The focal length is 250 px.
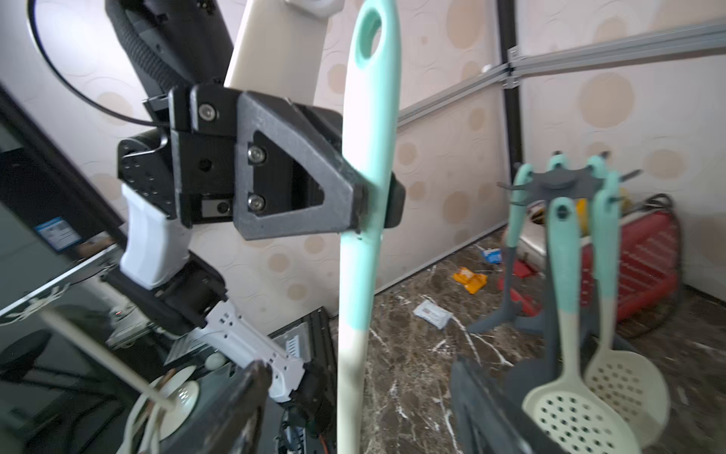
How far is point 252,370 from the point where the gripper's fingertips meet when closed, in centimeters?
3.9

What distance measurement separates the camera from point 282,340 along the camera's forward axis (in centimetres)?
76.4

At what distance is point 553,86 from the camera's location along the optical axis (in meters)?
0.610

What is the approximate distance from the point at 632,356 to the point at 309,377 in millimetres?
474

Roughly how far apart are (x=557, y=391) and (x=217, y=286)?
488mm

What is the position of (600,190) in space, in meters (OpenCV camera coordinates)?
(0.193, -0.027, 0.205)

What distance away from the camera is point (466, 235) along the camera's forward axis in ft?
2.865

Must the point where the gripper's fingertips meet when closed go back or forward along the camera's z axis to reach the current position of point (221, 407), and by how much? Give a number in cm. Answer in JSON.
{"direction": "back", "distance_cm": 2.8}

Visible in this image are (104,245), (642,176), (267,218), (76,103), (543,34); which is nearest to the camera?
(267,218)

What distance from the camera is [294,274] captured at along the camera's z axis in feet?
2.464

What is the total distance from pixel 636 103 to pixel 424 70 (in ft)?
1.387

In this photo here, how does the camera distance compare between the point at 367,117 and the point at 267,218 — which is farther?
the point at 267,218

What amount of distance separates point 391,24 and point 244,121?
0.243 feet

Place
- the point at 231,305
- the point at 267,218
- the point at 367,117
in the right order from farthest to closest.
1. the point at 231,305
2. the point at 267,218
3. the point at 367,117

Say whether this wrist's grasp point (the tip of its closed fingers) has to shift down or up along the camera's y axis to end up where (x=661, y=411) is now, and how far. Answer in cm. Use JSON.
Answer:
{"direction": "down", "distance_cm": 15.7}

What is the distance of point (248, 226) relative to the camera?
12.5 centimetres

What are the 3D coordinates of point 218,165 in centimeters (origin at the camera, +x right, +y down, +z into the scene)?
(-7.2, -2.8, 12.8)

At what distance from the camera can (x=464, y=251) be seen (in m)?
0.790

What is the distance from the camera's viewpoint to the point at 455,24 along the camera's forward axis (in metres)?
0.616

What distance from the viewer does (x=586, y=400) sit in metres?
0.293

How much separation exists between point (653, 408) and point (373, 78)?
48.6 centimetres

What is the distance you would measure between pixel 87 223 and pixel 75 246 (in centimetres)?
6.8

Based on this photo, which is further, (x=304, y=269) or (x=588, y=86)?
(x=304, y=269)

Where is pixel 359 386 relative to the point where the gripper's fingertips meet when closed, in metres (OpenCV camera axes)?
(-0.002, 0.015, 0.015)

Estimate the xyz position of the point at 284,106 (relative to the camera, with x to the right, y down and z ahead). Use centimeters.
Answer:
(-3.4, -4.8, 11.1)

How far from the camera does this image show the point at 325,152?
0.308 feet

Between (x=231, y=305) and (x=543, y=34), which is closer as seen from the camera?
(x=231, y=305)
